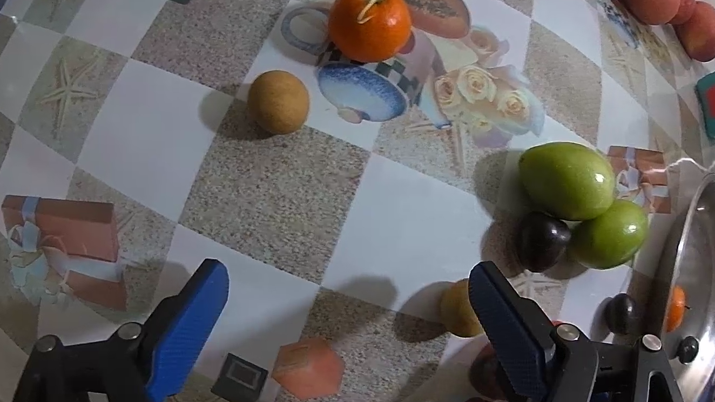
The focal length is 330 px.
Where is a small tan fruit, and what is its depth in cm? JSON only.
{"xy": [279, 102], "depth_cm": 12.3}
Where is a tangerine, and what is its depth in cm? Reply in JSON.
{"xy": [369, 19], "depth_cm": 12.5}
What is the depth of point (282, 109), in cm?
12.3
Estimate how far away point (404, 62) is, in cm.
15.7
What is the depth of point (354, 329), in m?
0.132
